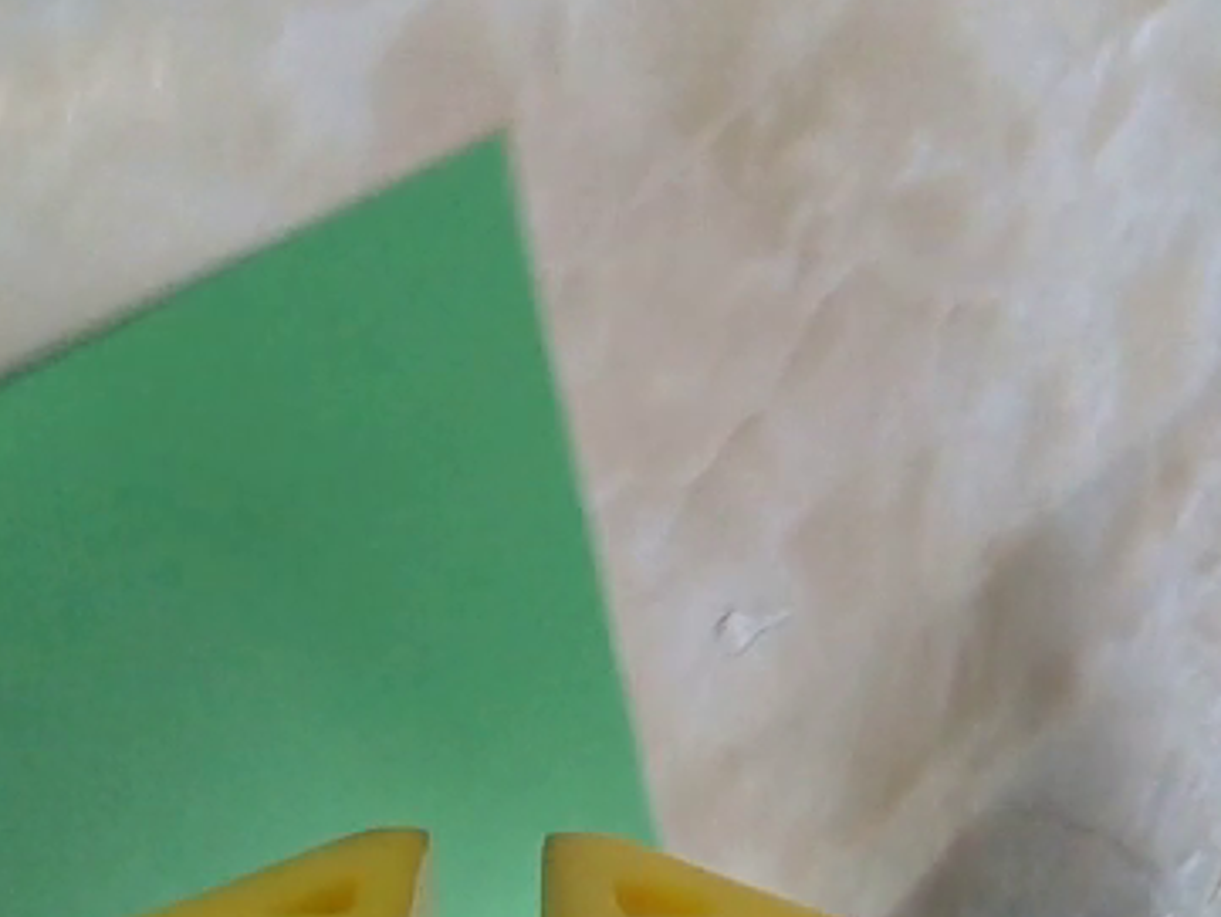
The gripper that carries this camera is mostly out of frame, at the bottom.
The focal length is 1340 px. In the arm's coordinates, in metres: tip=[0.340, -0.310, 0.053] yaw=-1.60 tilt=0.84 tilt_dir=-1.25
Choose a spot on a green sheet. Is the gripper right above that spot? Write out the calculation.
Green sheet: at (218, 593)
Going straight down, the gripper lands at: (163, 721)
Error right in the image ≈ 0.007 m
Error up in the image ≈ 0.010 m
Image right, in the arm's axes = (cos(yaw), sin(yaw)) = (cos(-1.60), sin(-1.60)) = (-0.029, -1.000)
Image up, in the arm's axes = (-sin(yaw), cos(yaw)) = (1.000, -0.029)
Move = error right × image right + error up × image up = 0.007 × (-0.029, -1.000) + 0.010 × (1.000, -0.029) = (0.010, -0.007) m
New position = tip + move = (0.340, -0.310) + (0.010, -0.007) = (0.350, -0.317) m
Distance to move = √(0.010² + (-0.007)²) = 0.012 m
Lined up (within 0.02 m)? 0.012 < 0.02, so yes
